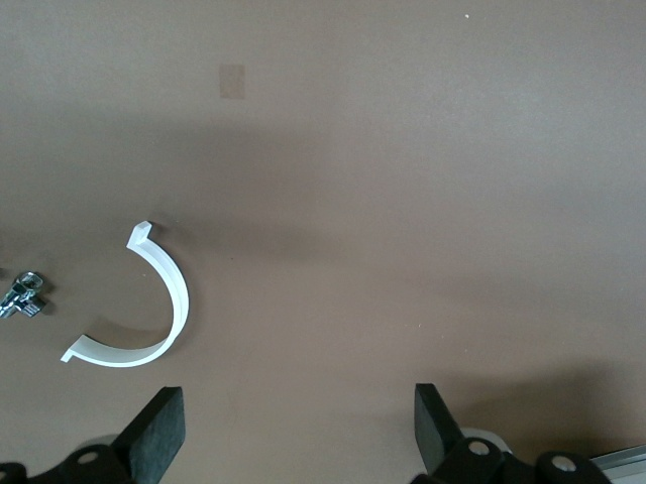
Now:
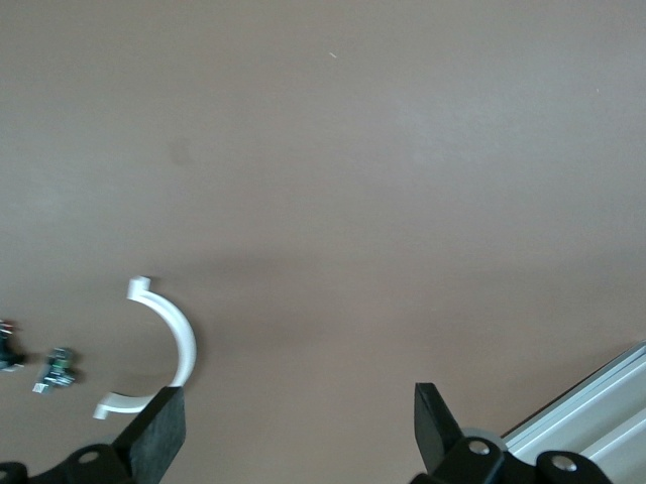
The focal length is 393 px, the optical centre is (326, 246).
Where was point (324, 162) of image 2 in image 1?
[404, 151]
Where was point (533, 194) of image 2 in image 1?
[628, 261]
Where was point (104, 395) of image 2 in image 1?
[75, 338]
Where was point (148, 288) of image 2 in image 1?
[149, 236]
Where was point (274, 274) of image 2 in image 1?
[301, 263]
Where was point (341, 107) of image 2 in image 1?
[450, 88]
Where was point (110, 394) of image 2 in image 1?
[81, 337]
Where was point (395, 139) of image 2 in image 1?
[499, 150]
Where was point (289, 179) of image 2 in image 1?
[354, 159]
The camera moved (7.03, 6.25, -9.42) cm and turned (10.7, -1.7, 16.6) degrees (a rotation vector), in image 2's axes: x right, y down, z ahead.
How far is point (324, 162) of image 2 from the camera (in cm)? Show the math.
Same point in image 1: (404, 151)
Lens distortion: small
With the camera's turn undone = (404, 151) rotated by (-10.7, 1.7, -16.6) degrees = (394, 206)
Shift in x = 394 − 324 = 70 px
Pixels from centre = 394 − 326 = 68 px
Depth = (focal length × move right − pixels from centre × move ahead) / shift = (393 × 7.03 − 68 × (-9.42)) / 70 = (2762.79 − (-640.56)) / 70 = 3403.35 / 70 = 48.6 cm
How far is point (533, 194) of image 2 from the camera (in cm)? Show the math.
Same point in image 1: (628, 261)
Lens distortion: small
With the camera's turn undone = (628, 261) rotated by (-10.7, 1.7, -16.6) degrees = (650, 244)
Shift in x = 650 − 533 = 117 px
Pixels from centre = 650 − 326 = 324 px
Depth = (focal length × move right − pixels from centre × move ahead) / shift = (393 × 7.03 − 324 × (-9.42)) / 117 = (2762.79 − (-3052.08)) / 117 = 5814.87 / 117 = 49.7 cm
